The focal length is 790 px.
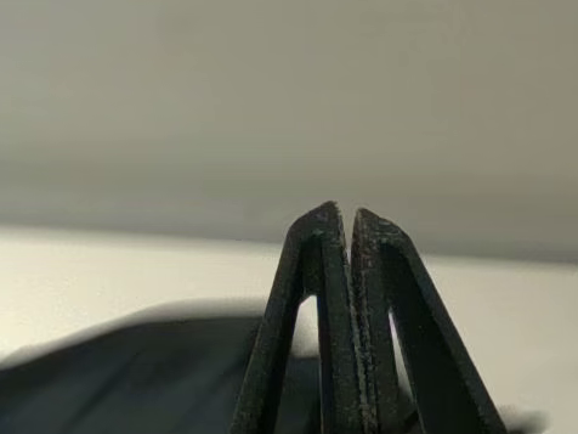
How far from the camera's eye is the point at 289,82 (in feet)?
0.952

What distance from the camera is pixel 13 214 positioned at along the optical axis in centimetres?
33.2

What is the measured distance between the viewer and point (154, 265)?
30.6 centimetres

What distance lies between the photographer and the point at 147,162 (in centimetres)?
31.6

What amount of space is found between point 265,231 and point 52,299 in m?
0.099

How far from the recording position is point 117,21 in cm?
26.9

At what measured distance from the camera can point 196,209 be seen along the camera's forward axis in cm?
33.5

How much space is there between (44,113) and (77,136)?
0.015m

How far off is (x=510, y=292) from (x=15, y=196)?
0.677ft

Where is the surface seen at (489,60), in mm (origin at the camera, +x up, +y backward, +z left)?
(56, -286, -72)

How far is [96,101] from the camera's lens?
0.293 metres

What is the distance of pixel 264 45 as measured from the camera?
0.279m

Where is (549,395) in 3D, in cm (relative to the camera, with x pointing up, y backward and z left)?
(-6.5, -28.2, -9.4)

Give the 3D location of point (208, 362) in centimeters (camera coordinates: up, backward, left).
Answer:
(-3.7, -19.6, 2.0)

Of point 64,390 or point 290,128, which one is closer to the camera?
point 64,390

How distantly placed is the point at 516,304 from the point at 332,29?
0.131 metres

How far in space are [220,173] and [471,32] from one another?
0.111 metres

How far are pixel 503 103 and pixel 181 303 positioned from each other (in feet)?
0.468

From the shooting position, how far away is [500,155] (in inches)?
12.54

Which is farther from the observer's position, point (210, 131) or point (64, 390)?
point (210, 131)
